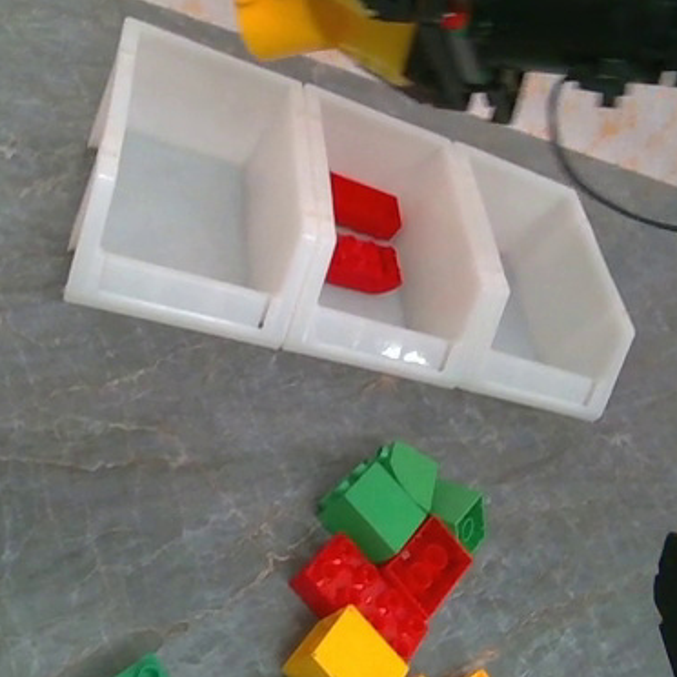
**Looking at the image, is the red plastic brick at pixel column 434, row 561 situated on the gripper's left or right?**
right

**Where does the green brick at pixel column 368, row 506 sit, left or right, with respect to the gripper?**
right

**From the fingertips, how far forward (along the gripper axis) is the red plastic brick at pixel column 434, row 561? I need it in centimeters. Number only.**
20.8

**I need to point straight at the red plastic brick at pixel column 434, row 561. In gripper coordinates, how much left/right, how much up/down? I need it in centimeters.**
right: 6.9; down: 21.1

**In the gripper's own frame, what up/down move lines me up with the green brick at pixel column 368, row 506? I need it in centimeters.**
down: 17.8

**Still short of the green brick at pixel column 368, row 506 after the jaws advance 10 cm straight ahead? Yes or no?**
yes

